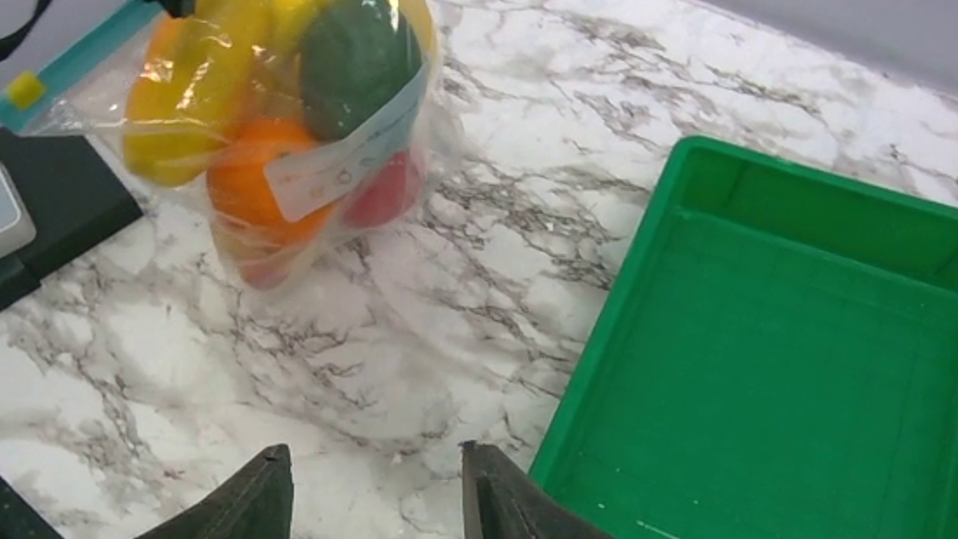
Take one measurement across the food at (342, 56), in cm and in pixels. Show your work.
True size ≈ 4.9 cm
Edge pixels: (313, 21), (384, 105)
Apparent size = √((384 - 313)² + (105 - 21)²) = 110 px
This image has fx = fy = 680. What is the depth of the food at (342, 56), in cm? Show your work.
Depth = focal length × true size / apparent size = 680 × 4.9 / 110 = 30.3 cm
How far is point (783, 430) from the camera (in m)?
0.440
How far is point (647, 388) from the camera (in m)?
0.461
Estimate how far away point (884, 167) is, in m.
0.536
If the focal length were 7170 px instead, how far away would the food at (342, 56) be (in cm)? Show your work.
Depth = focal length × true size / apparent size = 7170 × 4.9 / 110 = 319.4 cm
